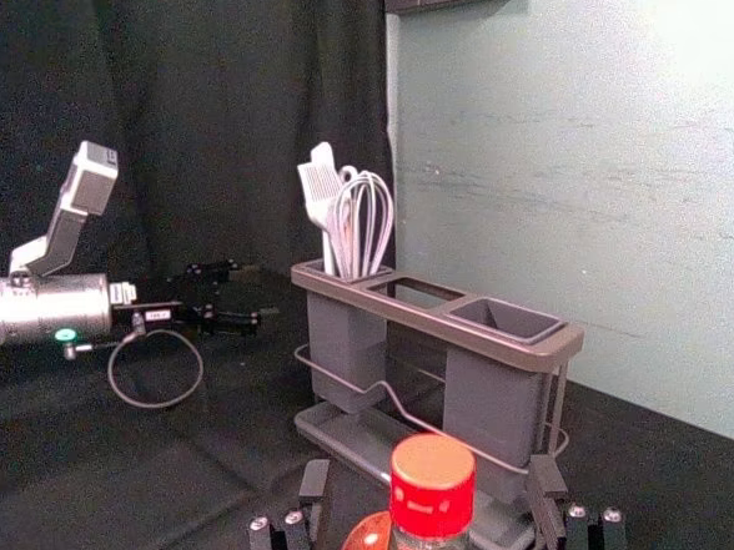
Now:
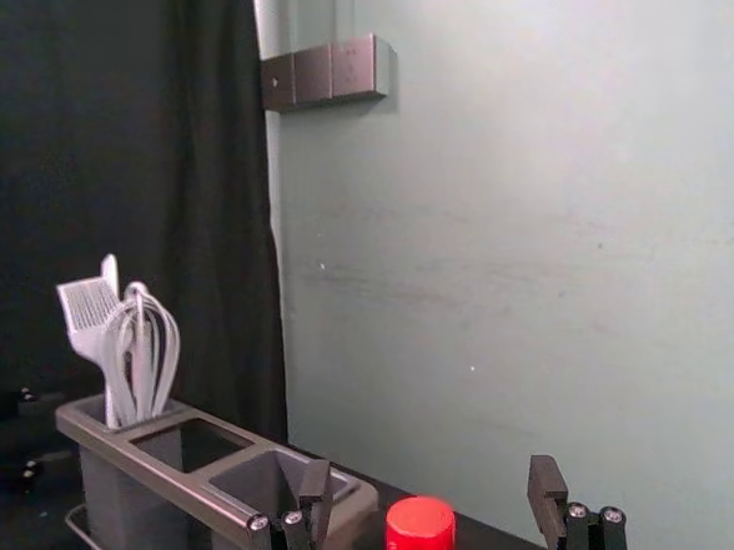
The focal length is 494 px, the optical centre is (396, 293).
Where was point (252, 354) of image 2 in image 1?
hidden
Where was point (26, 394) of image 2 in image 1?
[233, 264]
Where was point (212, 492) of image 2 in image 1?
[458, 318]
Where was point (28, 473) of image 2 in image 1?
[254, 321]
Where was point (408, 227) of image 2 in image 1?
[529, 133]
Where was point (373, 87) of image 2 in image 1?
out of view
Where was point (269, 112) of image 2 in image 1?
[389, 16]
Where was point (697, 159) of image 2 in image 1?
out of view
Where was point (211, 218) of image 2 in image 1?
[334, 124]
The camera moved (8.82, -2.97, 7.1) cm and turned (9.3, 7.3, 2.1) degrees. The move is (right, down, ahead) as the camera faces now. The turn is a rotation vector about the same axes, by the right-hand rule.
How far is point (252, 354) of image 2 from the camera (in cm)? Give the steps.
In image 1: hidden, so can't triangulate
Depth ≈ 96.9 cm
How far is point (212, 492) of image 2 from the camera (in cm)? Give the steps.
In image 1: (458, 318)
Lens distortion: small
Without the rotation = (458, 318) rotated by (-9.3, -7.3, -2.1) degrees = (398, 398)
Disparity in x = 398 - 212 = 186 px
Pixels from centre = 398 - 396 = 2 px
Depth = (focal length · move right - pixels from centre · move ahead) / disparity = (494 · 8.82 - 2 · 7.1) / 186 = (4357.08 - 14.2) / 186 = 4342.88 / 186 = 23.3 cm
